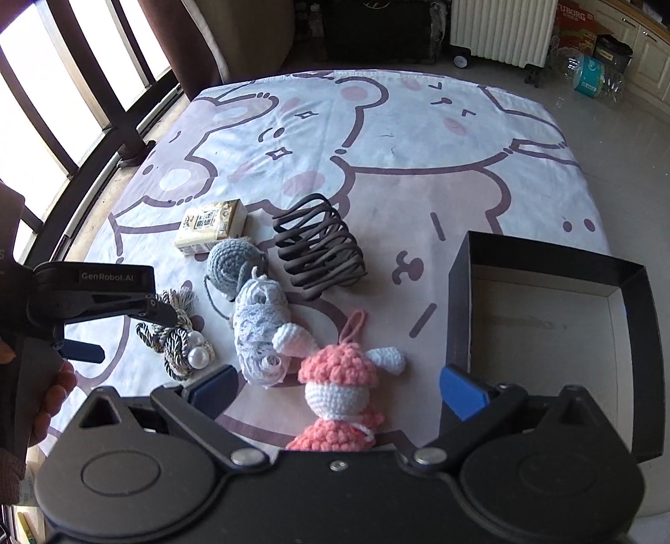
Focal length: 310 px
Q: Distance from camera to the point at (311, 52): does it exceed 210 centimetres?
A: no
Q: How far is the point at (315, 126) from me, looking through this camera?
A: approx. 40.5 centimetres
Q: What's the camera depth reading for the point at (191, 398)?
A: approx. 8.4 centimetres
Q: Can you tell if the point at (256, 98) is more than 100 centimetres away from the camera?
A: no
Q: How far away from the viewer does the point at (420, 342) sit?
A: approx. 25.4 centimetres
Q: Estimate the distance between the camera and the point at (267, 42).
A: approx. 69.2 centimetres
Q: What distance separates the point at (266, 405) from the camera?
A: approx. 24.3 centimetres
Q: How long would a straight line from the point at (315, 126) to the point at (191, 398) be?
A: approx. 41.8 centimetres
